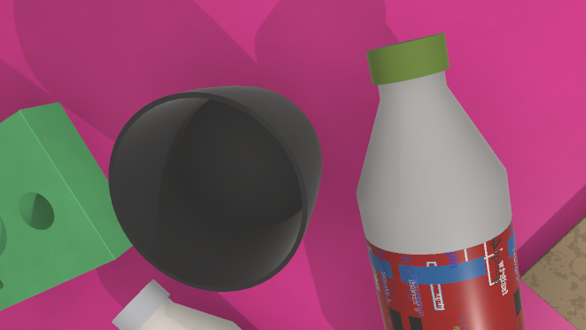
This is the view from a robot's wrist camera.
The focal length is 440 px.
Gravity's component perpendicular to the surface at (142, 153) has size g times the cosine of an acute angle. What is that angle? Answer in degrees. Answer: 87°
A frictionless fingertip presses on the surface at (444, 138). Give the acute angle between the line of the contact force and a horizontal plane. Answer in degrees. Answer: 56°
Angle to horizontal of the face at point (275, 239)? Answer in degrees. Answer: 85°
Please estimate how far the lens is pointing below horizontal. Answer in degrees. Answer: 69°
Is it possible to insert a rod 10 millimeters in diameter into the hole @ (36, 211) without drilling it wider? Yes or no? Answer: yes
